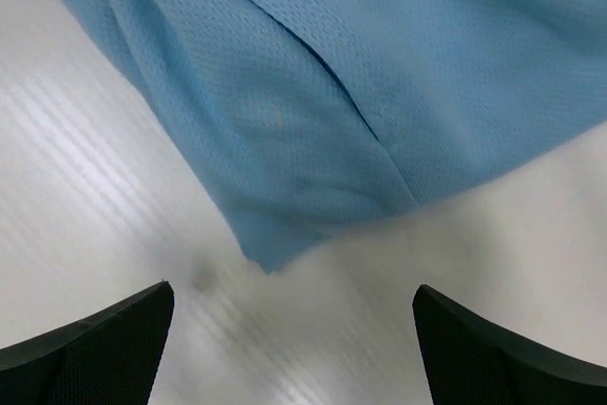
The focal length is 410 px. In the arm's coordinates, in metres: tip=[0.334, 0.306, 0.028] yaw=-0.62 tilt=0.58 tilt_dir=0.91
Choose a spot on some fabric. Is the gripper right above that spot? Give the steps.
Fabric: at (325, 112)
Where the gripper would land: (292, 282)
Offset right in the picture ~ 0.013 m
Offset up in the picture ~ 0.065 m
Picture right, in the arm's axes = (cos(yaw), sin(yaw)) = (cos(-0.62), sin(-0.62)) = (0.814, -0.581)
Picture up, in the arm's axes = (-sin(yaw), cos(yaw)) = (0.581, 0.814)
Move = offset right * picture right + offset up * picture up = 0.013 * (0.814, -0.581) + 0.065 * (0.581, 0.814) = (0.048, 0.045) m
Target = tip + move = (0.334, 0.306) + (0.048, 0.045) = (0.382, 0.351) m
Distance to move = sqrt(0.048**2 + 0.045**2) = 0.066 m
Lined up (within 0.02 m)? 0.066 >= 0.02, so no
